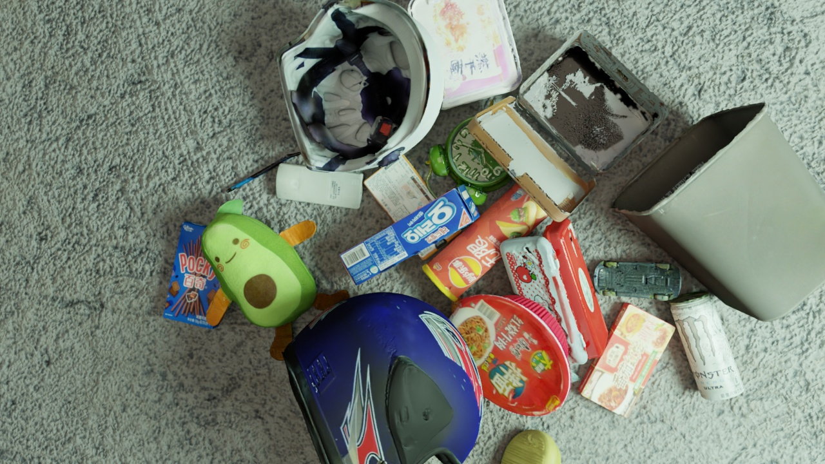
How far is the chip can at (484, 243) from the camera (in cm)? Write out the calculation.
Edges: (436, 286), (531, 198)
Real span across the line of sight ≈ 18.9 cm
Span in the image = √((531 - 436)² + (286 - 198)²) = 129 px
Focal length ≈ 590 px
Depth = focal length × real span / span in the image = 590 × 18.9 / 129 = 86.4 cm
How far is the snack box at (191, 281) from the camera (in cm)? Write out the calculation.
Edges: (204, 226), (185, 323)
Real span across the line of sight ≈ 15.7 cm
Span in the image = √((204 - 185)² + (323 - 226)²) = 99 px
Depth = focal length × real span / span in the image = 590 × 15.7 / 99 = 93.6 cm
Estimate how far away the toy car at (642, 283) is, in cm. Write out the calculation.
Edges: (593, 275), (681, 283)
Real span across the line of sight ≈ 12.9 cm
Span in the image = √((681 - 593)² + (283 - 275)²) = 88 px
Depth = focal length × real span / span in the image = 590 × 12.9 / 88 = 86.5 cm
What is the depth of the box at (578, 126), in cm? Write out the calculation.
Edges: (510, 176), (623, 65)
Real span across the line of sight ≈ 22.2 cm
Span in the image = √((623 - 510)² + (176 - 65)²) = 158 px
Depth = focal length × real span / span in the image = 590 × 22.2 / 158 = 82.9 cm
